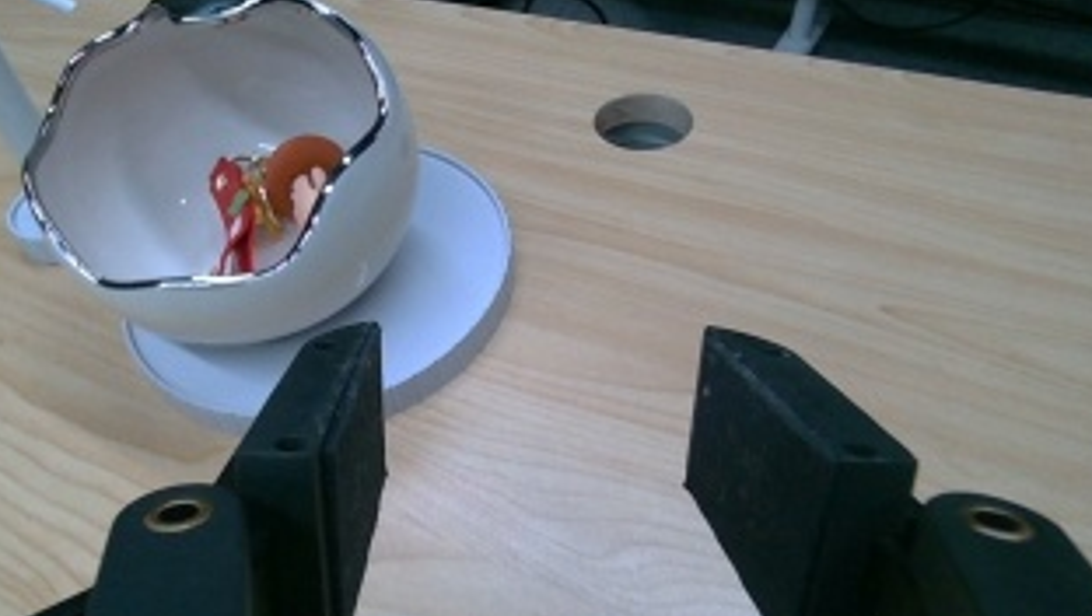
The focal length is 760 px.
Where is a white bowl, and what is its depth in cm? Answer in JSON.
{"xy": [239, 71], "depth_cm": 31.6}
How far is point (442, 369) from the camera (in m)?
0.289
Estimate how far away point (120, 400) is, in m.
0.308
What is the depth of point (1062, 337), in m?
0.280
